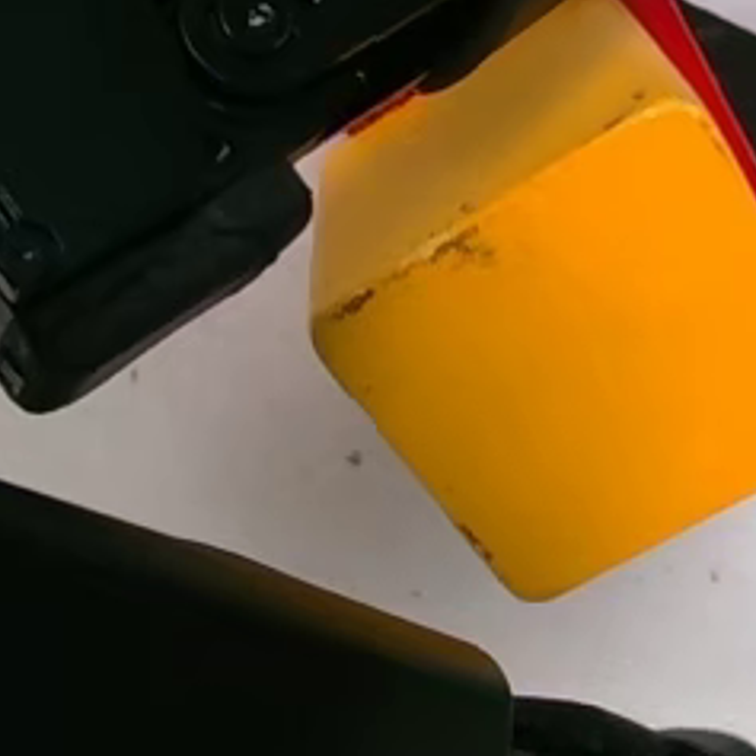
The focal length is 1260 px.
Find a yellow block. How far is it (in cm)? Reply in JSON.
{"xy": [563, 307], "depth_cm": 13.3}
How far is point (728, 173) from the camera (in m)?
0.13
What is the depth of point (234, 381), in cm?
25.0
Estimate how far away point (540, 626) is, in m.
0.28
